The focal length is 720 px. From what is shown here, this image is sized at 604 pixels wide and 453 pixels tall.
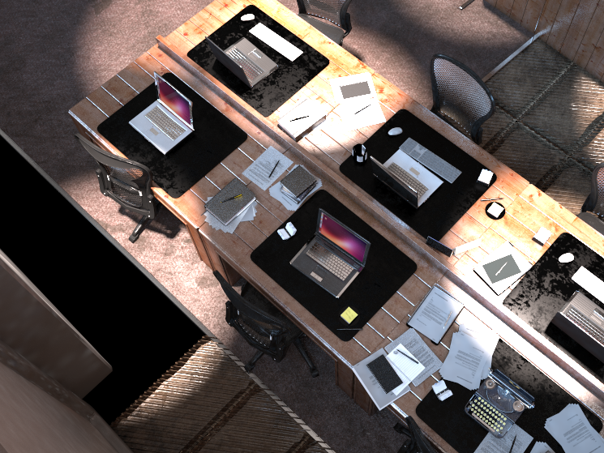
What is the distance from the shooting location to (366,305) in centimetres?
438

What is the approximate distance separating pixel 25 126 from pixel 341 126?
275 cm

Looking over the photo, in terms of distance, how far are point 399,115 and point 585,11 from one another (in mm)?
1920

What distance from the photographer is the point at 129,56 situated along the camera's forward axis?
6.30 m

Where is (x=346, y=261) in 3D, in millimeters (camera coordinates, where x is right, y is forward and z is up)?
(280, 4498, -218)

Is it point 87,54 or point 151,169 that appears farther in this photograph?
point 87,54

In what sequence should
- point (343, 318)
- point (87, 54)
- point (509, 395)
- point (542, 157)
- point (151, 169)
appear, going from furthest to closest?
point (87, 54), point (542, 157), point (151, 169), point (343, 318), point (509, 395)

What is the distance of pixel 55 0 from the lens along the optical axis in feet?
21.7

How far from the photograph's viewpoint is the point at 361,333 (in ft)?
14.1

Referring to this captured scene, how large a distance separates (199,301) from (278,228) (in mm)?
992

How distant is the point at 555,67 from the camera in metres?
6.05

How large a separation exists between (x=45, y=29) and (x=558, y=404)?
206 inches

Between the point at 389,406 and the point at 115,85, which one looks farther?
the point at 115,85

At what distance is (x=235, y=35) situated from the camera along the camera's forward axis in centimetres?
539

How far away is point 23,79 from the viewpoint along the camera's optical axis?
6235 millimetres

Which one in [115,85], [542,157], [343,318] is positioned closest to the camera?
[343,318]

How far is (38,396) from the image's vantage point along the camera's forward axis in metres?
3.69

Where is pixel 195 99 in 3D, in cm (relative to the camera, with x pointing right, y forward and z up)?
(-75, 514, 90)

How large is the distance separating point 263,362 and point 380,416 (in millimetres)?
885

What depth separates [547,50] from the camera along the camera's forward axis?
6132 millimetres

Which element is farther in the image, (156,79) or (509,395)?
(156,79)

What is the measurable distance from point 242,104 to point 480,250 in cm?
190

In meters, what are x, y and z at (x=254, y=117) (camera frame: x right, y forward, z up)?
(-0.32, 4.97, 0.75)
